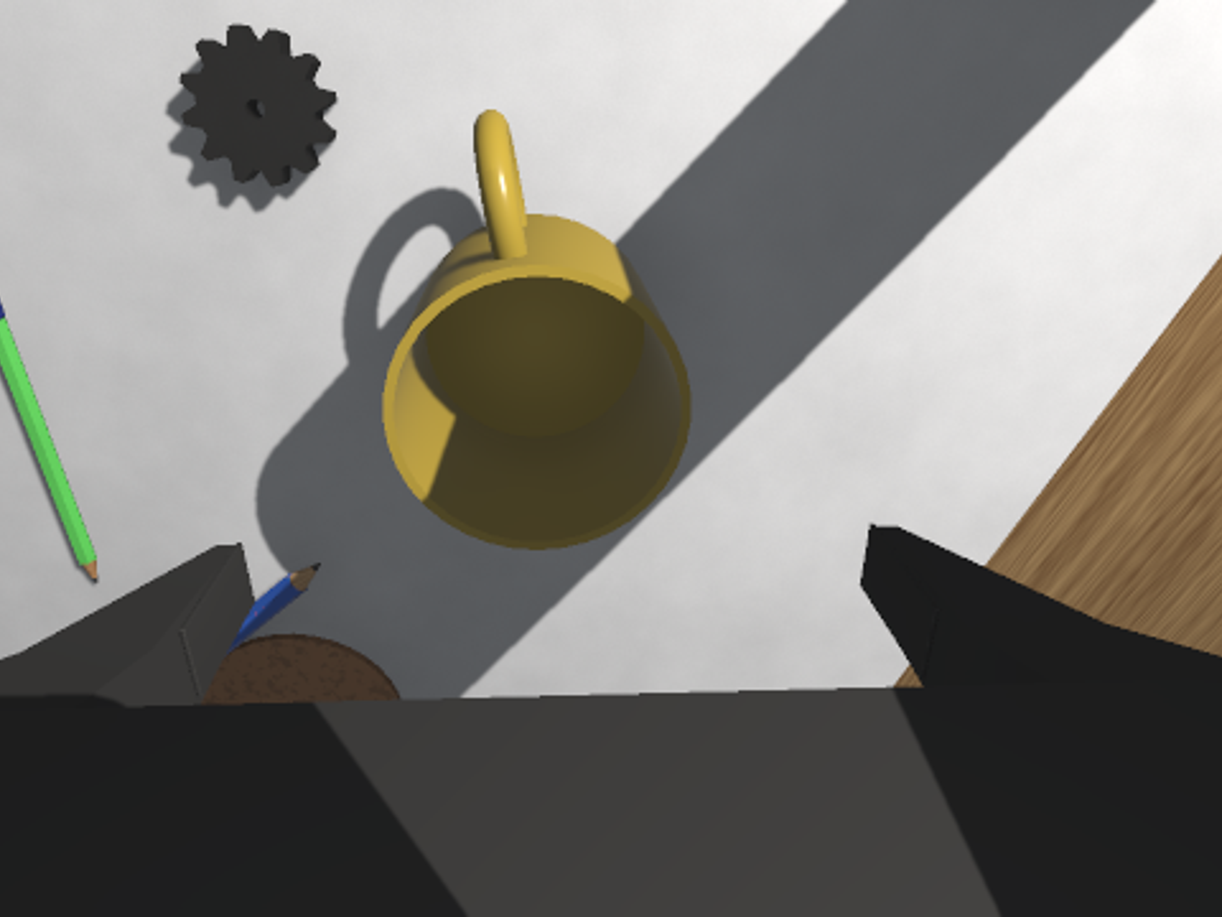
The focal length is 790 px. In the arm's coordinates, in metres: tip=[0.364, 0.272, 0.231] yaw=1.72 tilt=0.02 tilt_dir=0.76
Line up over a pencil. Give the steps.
Pencil: at (34, 421)
Going straight down, the gripper lands at: (540, 288)
Error right in the picture ≈ -0.197 m
Error up in the picture ≈ -0.043 m
Picture right, in the arm's axes = (cos(yaw), sin(yaw)) = (cos(1.72), sin(1.72)) = (-0.149, 0.989)
Picture up, in the arm's axes = (-sin(yaw), cos(yaw)) = (-0.989, -0.149)
Move = error right × picture right + error up × picture up = -0.197 × (-0.149, 0.989) + (-0.043) × (-0.989, -0.149) = (0.072, -0.188) m
Target = tip + move = (0.364, 0.272) + (0.072, -0.188) = (0.436, 0.084) m
Distance to move = √(0.072² + (-0.188)²) = 0.201 m
Already lined up (within 0.02 m)? 0.201 ≥ 0.02, so no
